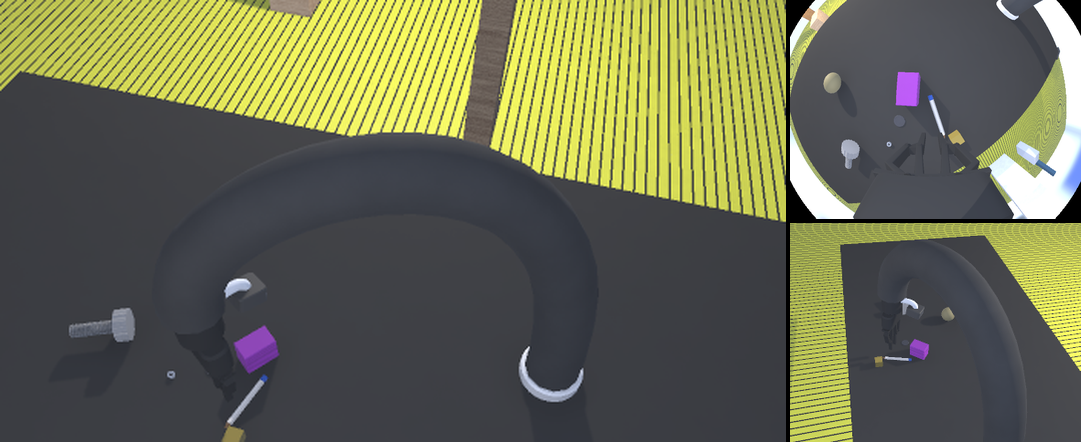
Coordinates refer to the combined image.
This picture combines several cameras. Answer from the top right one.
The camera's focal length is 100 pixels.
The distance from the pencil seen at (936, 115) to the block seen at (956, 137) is 5.7 cm.
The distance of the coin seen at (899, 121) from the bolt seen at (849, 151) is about 14.2 cm.
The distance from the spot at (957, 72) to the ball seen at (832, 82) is 26.9 cm.
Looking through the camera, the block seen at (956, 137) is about 18.5 cm away.
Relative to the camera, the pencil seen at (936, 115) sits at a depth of 18.9 cm.
